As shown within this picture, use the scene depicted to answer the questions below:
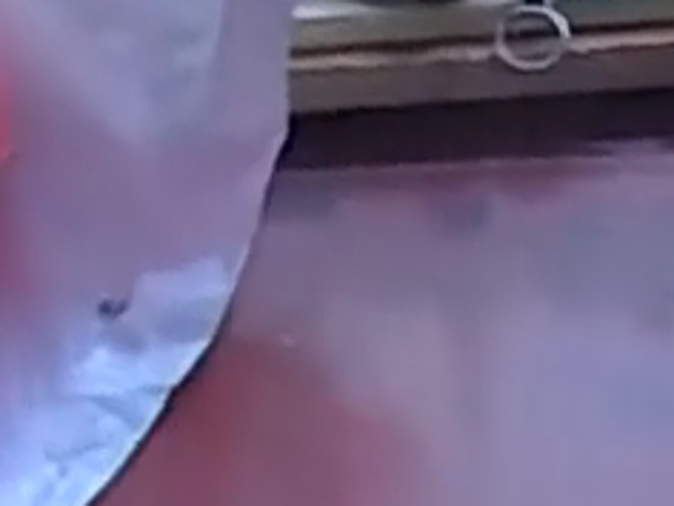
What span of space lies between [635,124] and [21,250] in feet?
0.687

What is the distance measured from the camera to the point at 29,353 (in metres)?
0.534

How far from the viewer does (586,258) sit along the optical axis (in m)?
0.547

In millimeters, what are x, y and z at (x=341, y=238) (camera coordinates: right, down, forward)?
(2, -5, 576)

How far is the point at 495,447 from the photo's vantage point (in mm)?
491

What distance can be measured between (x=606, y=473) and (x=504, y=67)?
17.5 centimetres

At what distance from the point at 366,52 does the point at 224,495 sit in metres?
0.187

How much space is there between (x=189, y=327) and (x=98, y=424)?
0.127 ft

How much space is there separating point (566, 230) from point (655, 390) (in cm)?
8.3

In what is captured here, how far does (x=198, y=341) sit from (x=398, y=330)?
0.200 feet

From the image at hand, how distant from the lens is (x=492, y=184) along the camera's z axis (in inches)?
23.27

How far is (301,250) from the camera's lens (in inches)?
22.48

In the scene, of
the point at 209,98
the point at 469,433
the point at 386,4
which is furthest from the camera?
the point at 386,4

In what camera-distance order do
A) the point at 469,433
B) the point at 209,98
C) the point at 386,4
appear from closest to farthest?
the point at 469,433 < the point at 209,98 < the point at 386,4

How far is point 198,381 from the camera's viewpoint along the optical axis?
52.0cm

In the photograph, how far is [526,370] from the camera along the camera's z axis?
1.671ft

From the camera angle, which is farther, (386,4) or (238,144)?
(386,4)

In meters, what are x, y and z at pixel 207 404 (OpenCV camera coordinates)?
(-0.037, 0.044, 0.516)

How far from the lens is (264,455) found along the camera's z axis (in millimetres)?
498

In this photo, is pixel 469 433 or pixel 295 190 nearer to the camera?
pixel 469 433

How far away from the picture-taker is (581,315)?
1.720 ft

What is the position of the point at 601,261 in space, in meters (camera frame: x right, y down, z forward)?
(0.083, 0.003, 0.546)

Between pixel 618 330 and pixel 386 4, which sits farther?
pixel 386 4
